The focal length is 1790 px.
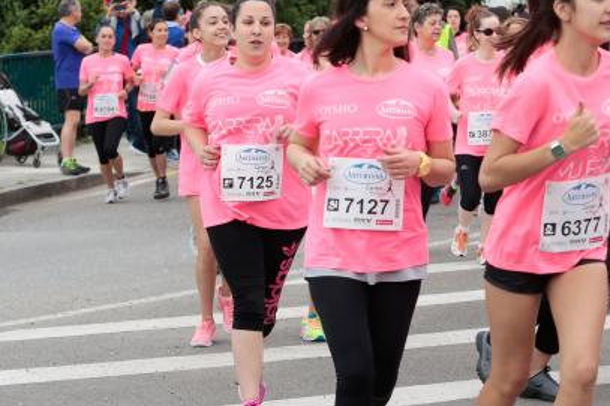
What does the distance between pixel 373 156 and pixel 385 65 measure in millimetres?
333

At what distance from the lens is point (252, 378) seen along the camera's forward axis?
7425 mm

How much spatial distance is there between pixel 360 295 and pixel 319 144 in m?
0.55

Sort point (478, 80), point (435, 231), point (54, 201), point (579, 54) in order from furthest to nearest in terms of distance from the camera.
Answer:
point (54, 201)
point (435, 231)
point (478, 80)
point (579, 54)

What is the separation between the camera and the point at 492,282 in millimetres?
5680

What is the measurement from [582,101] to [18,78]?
1912 cm

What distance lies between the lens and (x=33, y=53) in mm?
24348

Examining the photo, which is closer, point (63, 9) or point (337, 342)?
point (337, 342)

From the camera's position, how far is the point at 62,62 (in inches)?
815

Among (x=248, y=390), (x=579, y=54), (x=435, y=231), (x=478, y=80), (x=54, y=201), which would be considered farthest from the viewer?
(x=54, y=201)

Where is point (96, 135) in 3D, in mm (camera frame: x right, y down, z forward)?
(-2070, -670, 17985)

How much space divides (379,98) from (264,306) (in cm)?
180

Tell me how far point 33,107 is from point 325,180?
62.3 ft

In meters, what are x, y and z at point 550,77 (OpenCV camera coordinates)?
(0.76, -0.39, 5.53)

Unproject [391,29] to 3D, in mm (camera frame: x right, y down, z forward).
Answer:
(292, -584, 6012)

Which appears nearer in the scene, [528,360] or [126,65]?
[528,360]

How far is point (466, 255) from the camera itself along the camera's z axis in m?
13.5

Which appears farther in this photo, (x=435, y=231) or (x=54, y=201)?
(x=54, y=201)

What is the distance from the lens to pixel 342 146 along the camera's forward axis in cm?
599

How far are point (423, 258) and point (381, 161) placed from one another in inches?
15.2

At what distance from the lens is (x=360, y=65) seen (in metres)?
6.08

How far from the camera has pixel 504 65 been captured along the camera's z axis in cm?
575

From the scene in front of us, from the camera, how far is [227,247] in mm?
7652
